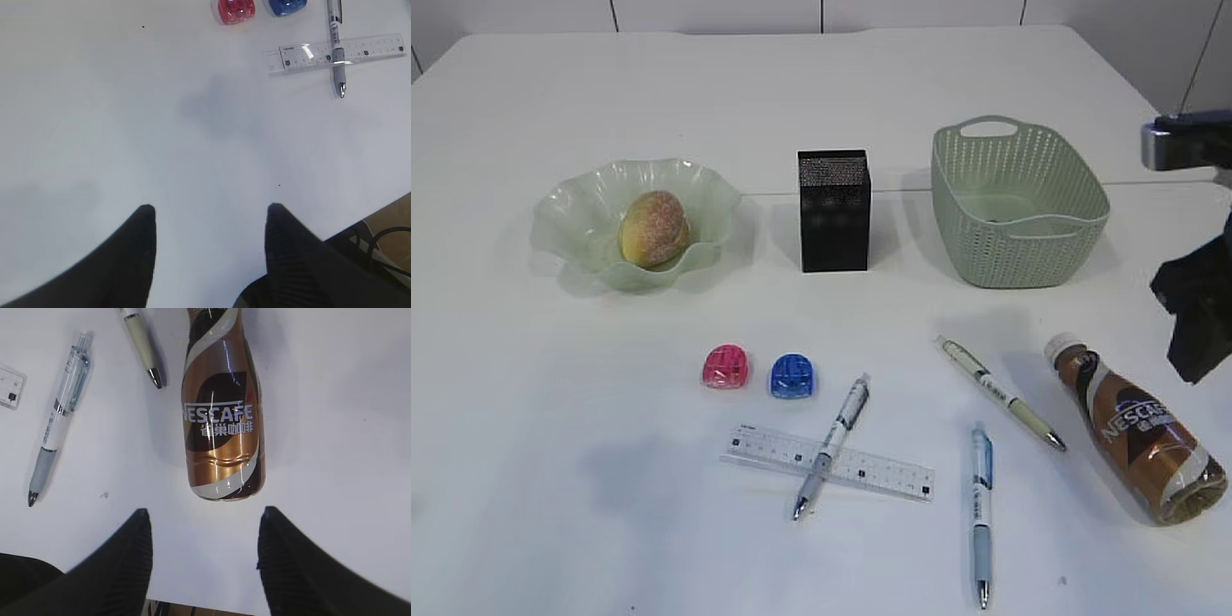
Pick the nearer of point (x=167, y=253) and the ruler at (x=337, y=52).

point (x=167, y=253)

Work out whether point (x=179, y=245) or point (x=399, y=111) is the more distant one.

point (x=399, y=111)

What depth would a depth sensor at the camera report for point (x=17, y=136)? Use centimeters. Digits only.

32

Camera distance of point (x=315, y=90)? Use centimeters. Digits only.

35

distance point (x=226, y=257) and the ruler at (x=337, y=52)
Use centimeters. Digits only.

25

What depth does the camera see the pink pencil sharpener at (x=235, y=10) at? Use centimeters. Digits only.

35

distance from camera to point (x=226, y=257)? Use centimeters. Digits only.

31

